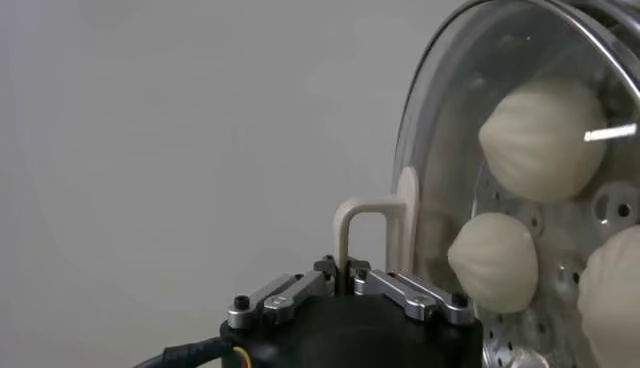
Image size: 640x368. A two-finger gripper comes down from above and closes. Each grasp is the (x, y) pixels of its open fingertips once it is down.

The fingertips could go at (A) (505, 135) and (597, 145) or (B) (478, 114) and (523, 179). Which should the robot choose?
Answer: A

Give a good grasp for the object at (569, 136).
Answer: [[528, 82], [535, 216]]

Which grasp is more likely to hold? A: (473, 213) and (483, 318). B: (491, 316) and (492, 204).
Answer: B

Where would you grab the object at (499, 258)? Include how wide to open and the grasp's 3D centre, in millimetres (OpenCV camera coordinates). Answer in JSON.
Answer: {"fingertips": [[493, 204], [511, 323]], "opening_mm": 89, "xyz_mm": [136, 56, 248]}

